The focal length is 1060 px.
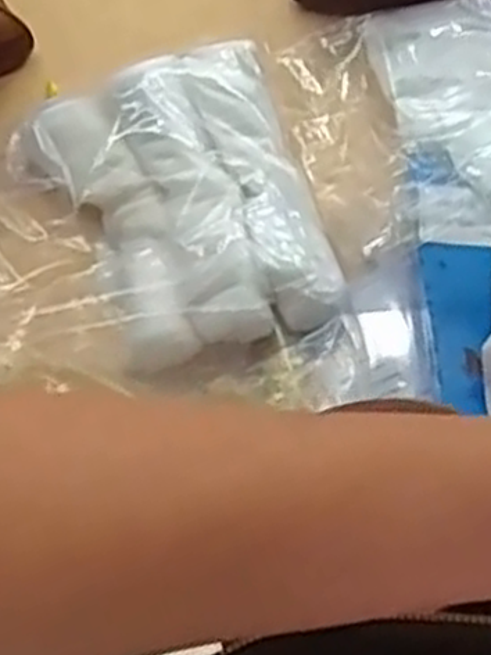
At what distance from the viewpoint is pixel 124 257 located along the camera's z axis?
0.633 m

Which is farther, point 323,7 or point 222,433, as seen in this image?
point 323,7

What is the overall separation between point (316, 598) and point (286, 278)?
0.293 meters

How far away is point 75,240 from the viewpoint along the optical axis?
66.0cm

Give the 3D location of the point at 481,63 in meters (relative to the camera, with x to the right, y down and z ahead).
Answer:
(0.156, -0.173, 0.678)

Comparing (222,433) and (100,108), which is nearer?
(222,433)

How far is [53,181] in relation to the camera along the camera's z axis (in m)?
0.637

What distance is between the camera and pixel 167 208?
2.082ft

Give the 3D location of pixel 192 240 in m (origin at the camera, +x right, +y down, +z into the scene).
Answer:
(-0.030, -0.050, 0.604)

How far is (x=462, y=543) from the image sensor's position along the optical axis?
30.6 centimetres

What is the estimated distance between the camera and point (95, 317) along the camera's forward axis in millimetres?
594

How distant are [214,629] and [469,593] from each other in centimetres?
7.7

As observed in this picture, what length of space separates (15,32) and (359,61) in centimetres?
23.4

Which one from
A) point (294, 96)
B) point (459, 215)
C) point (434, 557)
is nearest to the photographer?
point (434, 557)

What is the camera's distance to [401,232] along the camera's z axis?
24.46 inches

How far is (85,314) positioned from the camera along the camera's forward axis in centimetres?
59.5

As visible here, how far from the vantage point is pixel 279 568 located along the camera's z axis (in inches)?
12.51

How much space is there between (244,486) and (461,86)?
1.409 feet

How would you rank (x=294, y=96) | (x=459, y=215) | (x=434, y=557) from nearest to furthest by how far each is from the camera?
(x=434, y=557) → (x=459, y=215) → (x=294, y=96)

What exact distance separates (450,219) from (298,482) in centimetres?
34.2

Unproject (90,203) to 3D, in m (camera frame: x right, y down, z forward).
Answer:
(-0.095, -0.076, 0.652)

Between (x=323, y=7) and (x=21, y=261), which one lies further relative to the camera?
(x=323, y=7)

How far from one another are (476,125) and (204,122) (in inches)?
6.59
